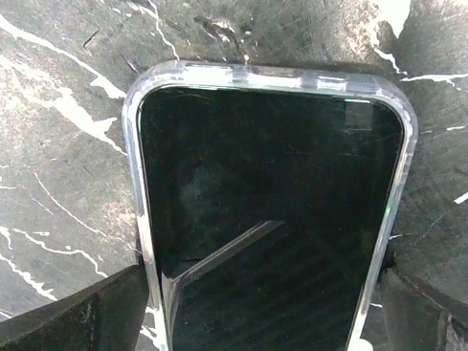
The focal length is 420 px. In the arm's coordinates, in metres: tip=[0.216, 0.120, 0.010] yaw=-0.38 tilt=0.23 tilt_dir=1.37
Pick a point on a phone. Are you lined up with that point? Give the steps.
Phone: at (270, 148)
Going straight down, the gripper lands at: (262, 276)
Error right in the image ≈ 0.004 m
Error up in the image ≈ 0.052 m
Image right, in the arm's axes = (cos(yaw), sin(yaw)) = (cos(-0.38), sin(-0.38)) = (0.929, -0.371)
Image up, in the arm's axes = (-sin(yaw), cos(yaw)) = (0.371, 0.929)
Move = error right * image right + error up * image up = 0.004 * (0.929, -0.371) + 0.052 * (0.371, 0.929) = (0.023, 0.047) m
Target = tip + move = (0.216, 0.120) + (0.023, 0.047) = (0.239, 0.167) m
Length of the move = sqrt(0.023^2 + 0.047^2) = 0.052 m
Lined up (within 0.02 m)? 0.052 >= 0.02, so no
